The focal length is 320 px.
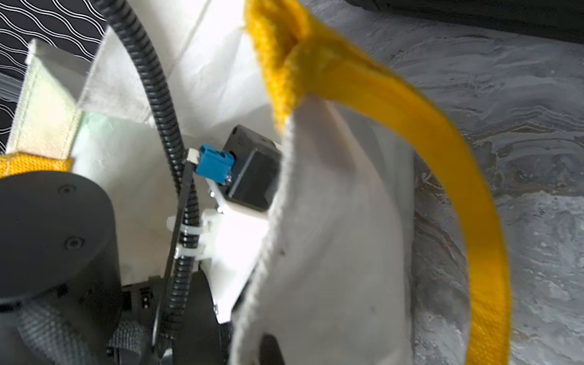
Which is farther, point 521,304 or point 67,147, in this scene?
point 521,304

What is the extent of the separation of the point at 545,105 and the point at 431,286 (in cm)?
13.7

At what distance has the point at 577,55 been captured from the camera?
0.746 ft

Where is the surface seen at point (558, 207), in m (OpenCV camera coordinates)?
(0.162, 0.014, 0.216)

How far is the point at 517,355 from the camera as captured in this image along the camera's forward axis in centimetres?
21.2

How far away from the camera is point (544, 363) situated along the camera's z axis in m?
0.205

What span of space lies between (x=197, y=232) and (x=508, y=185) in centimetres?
20.9

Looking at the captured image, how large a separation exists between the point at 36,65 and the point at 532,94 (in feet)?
0.981

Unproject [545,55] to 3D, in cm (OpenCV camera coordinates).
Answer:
(17.1, -8.1, 23.7)

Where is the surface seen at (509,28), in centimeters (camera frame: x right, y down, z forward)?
(14.4, -9.6, 22.8)

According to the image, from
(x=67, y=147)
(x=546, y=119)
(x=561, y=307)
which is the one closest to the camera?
(x=67, y=147)

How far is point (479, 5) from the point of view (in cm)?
22.2

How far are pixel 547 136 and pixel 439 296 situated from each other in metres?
0.121

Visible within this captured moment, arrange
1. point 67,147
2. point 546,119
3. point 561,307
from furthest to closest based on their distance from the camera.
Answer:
point 546,119 → point 561,307 → point 67,147

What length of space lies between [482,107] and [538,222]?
0.273ft

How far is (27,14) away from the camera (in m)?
0.528

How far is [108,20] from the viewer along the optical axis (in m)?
0.099

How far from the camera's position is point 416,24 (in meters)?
0.297

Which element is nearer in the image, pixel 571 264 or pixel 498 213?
pixel 571 264

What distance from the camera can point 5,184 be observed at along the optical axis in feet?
0.375

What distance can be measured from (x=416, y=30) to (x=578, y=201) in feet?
0.563

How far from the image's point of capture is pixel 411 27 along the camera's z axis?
0.298m
